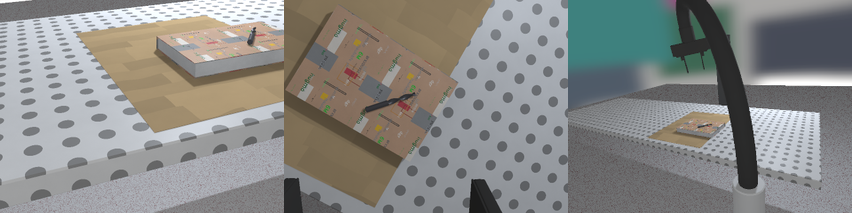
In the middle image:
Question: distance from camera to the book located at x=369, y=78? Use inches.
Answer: 14.5 inches

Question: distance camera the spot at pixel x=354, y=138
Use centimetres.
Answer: 39.3 centimetres

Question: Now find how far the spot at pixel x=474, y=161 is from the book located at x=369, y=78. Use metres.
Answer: 0.224 metres

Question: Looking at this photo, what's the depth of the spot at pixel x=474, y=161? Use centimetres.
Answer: 43.4 centimetres

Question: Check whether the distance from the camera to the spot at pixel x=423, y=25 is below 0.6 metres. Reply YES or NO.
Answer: YES

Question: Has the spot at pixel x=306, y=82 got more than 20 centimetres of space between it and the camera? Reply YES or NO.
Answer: YES

